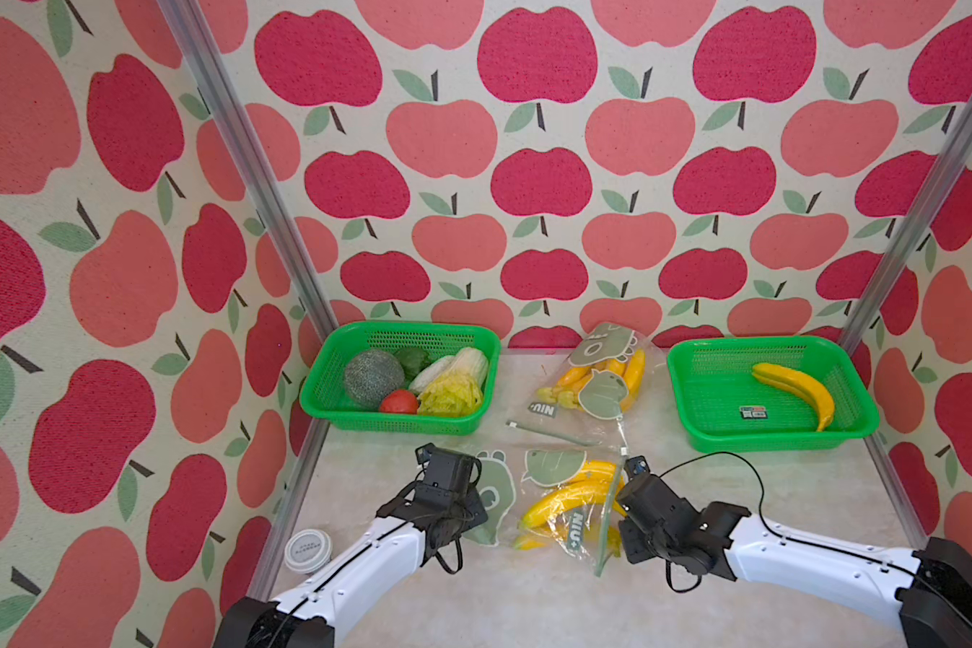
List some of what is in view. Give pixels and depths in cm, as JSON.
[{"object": "green broccoli head", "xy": [371, 374], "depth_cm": 104.8}, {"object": "green basket with vegetables", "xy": [397, 376], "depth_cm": 108.0}, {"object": "small white lidded bottle", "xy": [304, 548], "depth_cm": 85.9}, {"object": "green pepper", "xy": [412, 360], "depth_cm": 115.0}, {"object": "bananas in far bag", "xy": [566, 391], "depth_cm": 108.9}, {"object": "aluminium frame post", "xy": [268, 185], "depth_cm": 94.2}]
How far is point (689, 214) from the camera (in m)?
1.029
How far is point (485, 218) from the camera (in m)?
1.024
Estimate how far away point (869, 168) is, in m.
0.946
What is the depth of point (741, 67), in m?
0.836
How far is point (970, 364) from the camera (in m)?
0.882
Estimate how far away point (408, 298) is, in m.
1.174
